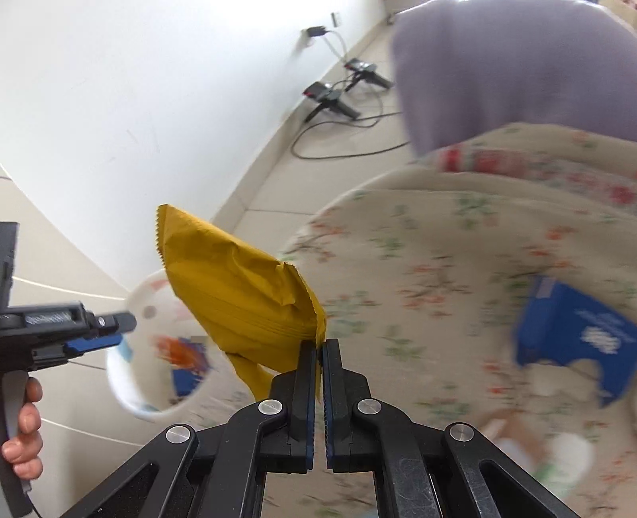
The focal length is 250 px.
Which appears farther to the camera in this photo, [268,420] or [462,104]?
[462,104]

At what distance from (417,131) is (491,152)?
3.00 inches

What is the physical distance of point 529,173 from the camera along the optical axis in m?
0.144

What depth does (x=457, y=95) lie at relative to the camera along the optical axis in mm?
158

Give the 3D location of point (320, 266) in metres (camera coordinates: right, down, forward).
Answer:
(-0.001, -0.002, 0.282)

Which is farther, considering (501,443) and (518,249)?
(518,249)

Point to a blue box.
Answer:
[573, 339]

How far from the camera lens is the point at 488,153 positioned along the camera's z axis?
0.163 m

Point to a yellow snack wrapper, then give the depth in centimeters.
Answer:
(235,279), 11.1 centimeters

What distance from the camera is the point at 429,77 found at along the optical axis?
0.535 feet

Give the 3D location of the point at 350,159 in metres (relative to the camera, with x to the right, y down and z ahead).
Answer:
(0.111, -0.400, 0.910)

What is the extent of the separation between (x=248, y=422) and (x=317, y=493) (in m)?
0.184

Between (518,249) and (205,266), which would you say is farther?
(518,249)

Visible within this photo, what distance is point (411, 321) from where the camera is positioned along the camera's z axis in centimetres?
22.6

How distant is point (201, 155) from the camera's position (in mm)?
625

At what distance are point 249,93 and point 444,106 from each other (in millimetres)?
794

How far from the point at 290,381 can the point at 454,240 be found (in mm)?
203

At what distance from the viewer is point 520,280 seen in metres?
0.185

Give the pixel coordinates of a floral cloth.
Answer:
(438, 259)

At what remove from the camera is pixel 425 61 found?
0.155 metres
